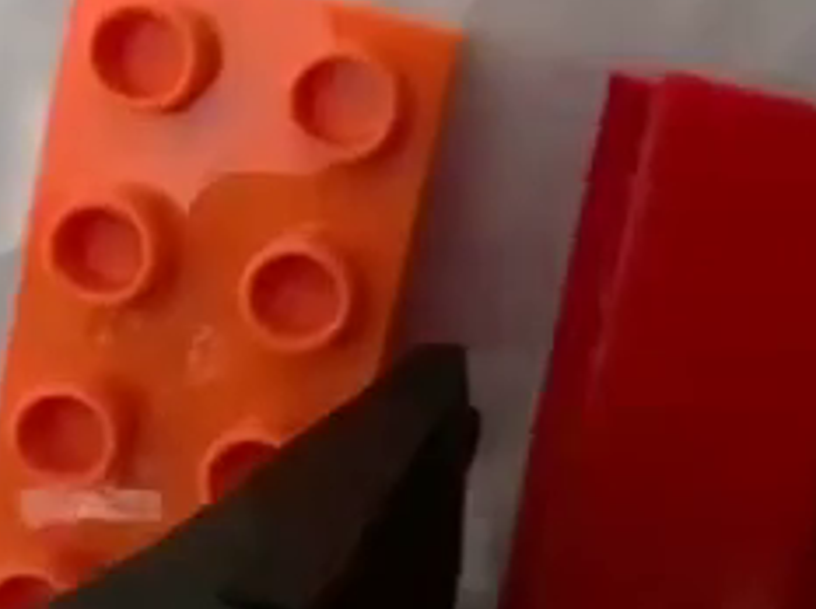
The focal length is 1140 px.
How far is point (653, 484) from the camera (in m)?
0.086
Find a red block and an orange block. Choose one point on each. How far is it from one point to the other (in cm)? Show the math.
Red block: at (758, 211), depth ≈ 8.2 cm
Orange block: at (243, 120), depth ≈ 9.6 cm
Gap across the image ≈ 4.1 cm
Depth gap = 9.6 - 8.2 = 1.4 cm
Total distance = sqrt(gap across the image^2 + depth gap^2) = sqrt(4.1^2 + 1.4^2) = 4.3 cm
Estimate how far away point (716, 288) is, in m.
0.083
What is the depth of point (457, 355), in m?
0.103
